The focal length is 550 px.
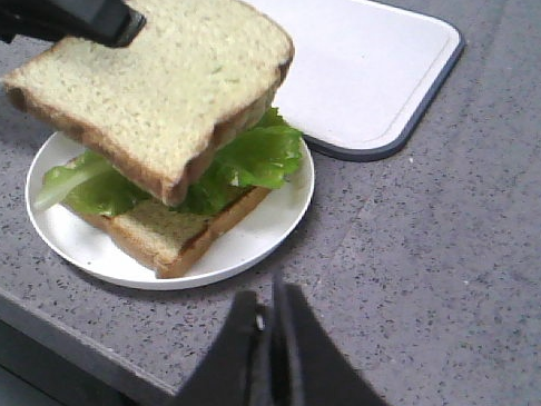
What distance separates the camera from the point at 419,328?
0.307 meters

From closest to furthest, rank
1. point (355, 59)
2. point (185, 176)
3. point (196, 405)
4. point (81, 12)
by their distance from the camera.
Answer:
point (196, 405)
point (185, 176)
point (81, 12)
point (355, 59)

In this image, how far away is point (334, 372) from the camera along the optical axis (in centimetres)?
8.2

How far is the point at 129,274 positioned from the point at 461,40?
38.2cm

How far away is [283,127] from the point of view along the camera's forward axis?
350 millimetres

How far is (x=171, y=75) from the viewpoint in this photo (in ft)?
0.937

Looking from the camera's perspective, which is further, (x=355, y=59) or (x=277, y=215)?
(x=355, y=59)

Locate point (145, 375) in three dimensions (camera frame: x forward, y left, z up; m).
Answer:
(0.279, 0.063, -0.086)

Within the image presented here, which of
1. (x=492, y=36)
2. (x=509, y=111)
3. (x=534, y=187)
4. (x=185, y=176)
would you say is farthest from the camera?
(x=492, y=36)

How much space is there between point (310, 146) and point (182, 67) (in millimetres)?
143

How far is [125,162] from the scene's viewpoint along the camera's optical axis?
0.263 meters

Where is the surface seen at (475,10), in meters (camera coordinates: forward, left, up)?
(0.578, -0.216, 0.203)

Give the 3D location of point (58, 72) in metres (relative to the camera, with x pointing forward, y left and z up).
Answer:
(0.280, 0.109, 0.067)

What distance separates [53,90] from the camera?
0.899 feet

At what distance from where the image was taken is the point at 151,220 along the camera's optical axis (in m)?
0.322

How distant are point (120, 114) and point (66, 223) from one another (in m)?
0.102

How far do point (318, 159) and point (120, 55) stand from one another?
16.7 centimetres

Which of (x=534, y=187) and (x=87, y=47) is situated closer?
(x=87, y=47)

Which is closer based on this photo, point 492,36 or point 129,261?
point 129,261

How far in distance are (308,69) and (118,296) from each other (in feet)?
0.859

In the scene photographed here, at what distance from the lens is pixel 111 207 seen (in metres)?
0.324

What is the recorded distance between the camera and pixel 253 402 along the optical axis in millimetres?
76

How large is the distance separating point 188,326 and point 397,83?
0.277 metres
